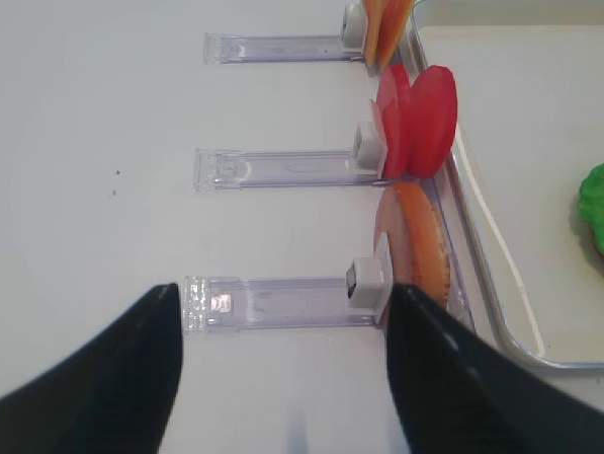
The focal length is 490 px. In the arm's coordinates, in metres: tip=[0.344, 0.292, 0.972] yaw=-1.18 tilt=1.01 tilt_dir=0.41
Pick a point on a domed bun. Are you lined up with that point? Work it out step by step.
Domed bun: at (420, 246)
Spot straight below the gripper: (292, 449)
Error right in the image ≈ 0.067 m
Error up in the image ≈ 0.075 m
Image right, in the arm's axes = (cos(yaw), sin(yaw)) = (cos(-1.18), sin(-1.18)) = (0.381, -0.925)
Image up, in the arm's axes = (-sin(yaw), cos(yaw)) = (0.925, 0.381)
Move = error right × image right + error up × image up = 0.067 × (0.381, -0.925) + 0.075 × (0.925, 0.381) = (0.095, -0.033) m
Target = tip + move = (0.344, 0.292) + (0.095, -0.033) = (0.439, 0.259) m
Length of the move = √(0.095² + (-0.033)²) = 0.101 m
Lined up (within 0.02 m)? 0.101 ≥ 0.02, so no
